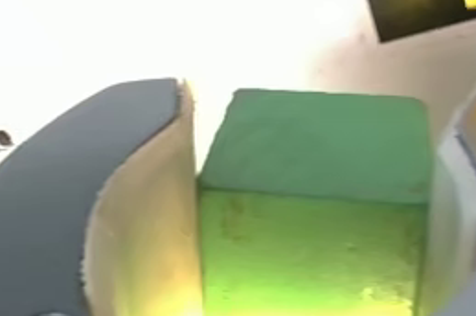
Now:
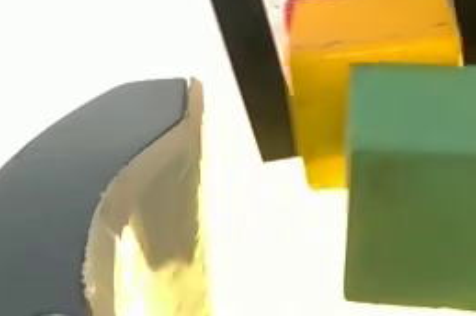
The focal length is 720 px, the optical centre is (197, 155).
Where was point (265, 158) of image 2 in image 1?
[382, 39]
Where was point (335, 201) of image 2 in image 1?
hidden
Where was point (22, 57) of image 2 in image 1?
out of view
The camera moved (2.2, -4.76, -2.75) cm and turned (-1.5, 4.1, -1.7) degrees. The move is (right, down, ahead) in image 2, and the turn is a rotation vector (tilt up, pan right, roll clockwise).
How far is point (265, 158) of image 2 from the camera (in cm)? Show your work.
Same point in image 1: (382, 39)
Lens distortion: small
With the camera's turn undone = (382, 39) rotated by (1.5, -4.1, 1.7) degrees = (332, 26)
Shift in y = 26 - 158 = -132 px
Pixels from centre = 26 - 155 = -129 px
Depth = (focal length * move down - pixels from centre * move ahead) / shift = (720 * (-4.76) - (-129) * (-2.75)) / (-132) = (-3427.2 - 354.75) / (-132) = -3781.95 / (-132) = 28.7 cm
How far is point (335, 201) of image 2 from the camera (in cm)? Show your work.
Same point in image 1: hidden, so can't triangulate
Estimated depth: about 28.5 cm
